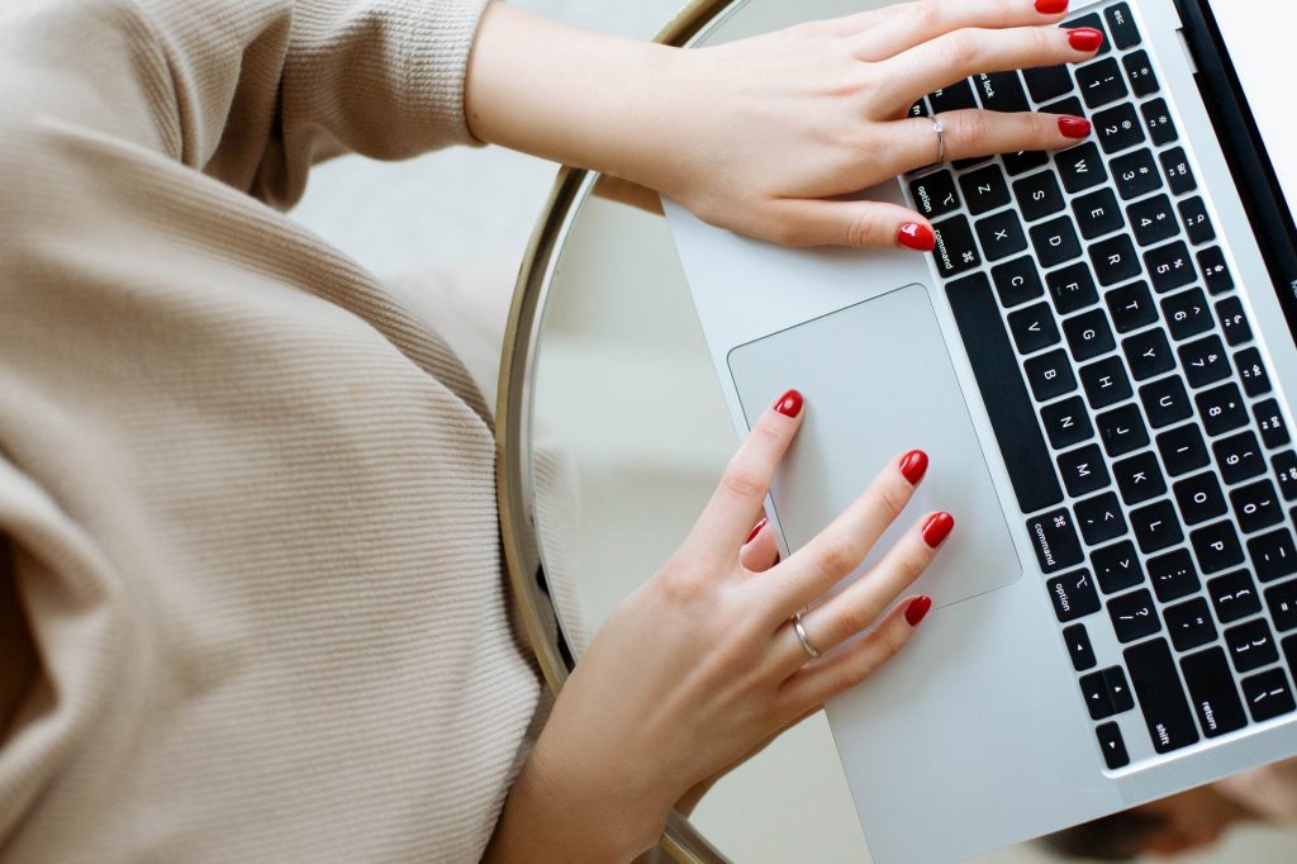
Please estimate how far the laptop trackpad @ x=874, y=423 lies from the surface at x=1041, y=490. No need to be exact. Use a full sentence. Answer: A string stretched from the laptop trackpad @ x=874, y=423 to the surface at x=1041, y=490 would measure 7 centimeters.
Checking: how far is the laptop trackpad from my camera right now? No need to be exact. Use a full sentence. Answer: The laptop trackpad is at a depth of 52 centimeters.
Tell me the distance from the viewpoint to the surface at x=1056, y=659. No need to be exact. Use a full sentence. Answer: From where the picture was taken, the surface at x=1056, y=659 is about 50 centimeters away.
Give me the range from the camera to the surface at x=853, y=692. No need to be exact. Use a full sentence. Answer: From where the picture was taken, the surface at x=853, y=692 is about 52 centimeters away.
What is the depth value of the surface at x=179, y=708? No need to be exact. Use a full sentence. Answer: Relative to the camera, the surface at x=179, y=708 sits at a depth of 49 centimeters.
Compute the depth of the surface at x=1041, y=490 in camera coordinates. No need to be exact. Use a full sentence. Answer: As far as I can tell, the surface at x=1041, y=490 is 50 centimeters from the camera.
